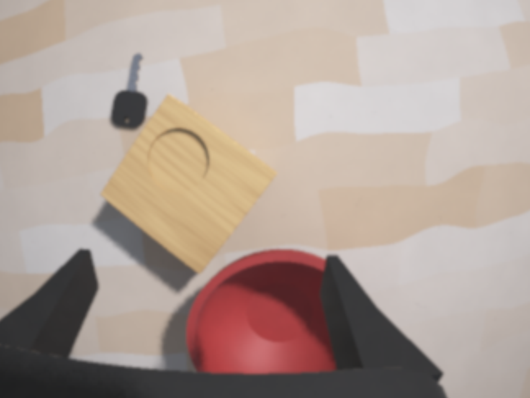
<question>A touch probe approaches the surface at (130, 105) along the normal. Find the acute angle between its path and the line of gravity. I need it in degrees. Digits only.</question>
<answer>0</answer>
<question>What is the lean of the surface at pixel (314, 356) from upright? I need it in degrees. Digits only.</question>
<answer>46</answer>
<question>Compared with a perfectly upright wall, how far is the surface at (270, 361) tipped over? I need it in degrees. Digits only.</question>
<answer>51</answer>
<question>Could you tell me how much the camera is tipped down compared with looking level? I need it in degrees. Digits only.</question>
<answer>84</answer>
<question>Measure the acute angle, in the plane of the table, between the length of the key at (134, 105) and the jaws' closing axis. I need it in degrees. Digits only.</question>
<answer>82</answer>
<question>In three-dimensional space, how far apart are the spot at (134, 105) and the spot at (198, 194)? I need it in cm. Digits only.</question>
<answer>8.0</answer>
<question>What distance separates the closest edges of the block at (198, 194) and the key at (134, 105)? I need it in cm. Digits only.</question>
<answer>1.3</answer>
